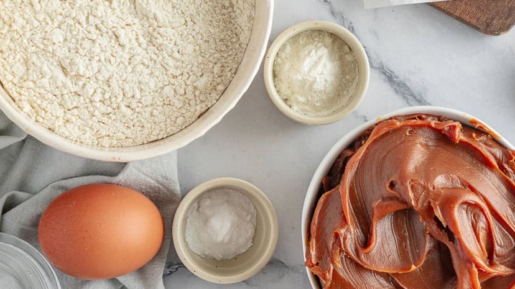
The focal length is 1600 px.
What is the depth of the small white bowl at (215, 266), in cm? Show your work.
Edges: (225, 177), (225, 283)
True size: about 5.1 cm
Apparent size = 283 - 177 = 106 px
Depth = focal length * true size / apparent size = 1600 * 5.1 / 106 = 77.0 cm
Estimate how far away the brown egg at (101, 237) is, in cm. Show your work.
Edges: (37, 231), (164, 231)
True size: about 5.8 cm
Apparent size = 164 - 37 = 127 px
Depth = focal length * true size / apparent size = 1600 * 5.8 / 127 = 73.1 cm
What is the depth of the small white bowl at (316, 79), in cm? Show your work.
Edges: (263, 72), (369, 72)
True size: about 5.0 cm
Apparent size = 369 - 263 = 106 px
Depth = focal length * true size / apparent size = 1600 * 5.0 / 106 = 75.5 cm
